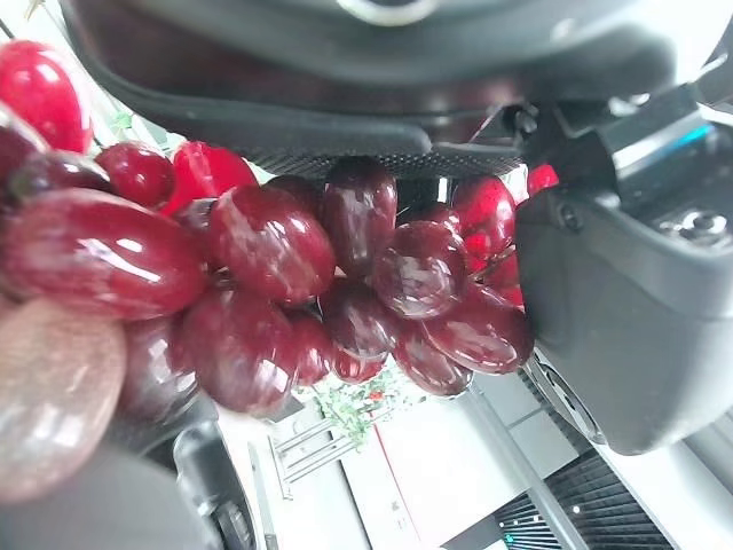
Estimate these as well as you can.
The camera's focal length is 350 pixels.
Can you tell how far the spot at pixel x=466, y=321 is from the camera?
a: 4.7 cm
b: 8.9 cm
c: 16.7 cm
b
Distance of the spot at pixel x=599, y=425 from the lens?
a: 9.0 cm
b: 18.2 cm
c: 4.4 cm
a
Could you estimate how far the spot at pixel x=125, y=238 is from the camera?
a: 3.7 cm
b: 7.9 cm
b
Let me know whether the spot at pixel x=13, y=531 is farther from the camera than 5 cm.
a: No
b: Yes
b
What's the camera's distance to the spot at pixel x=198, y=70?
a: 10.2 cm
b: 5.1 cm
b
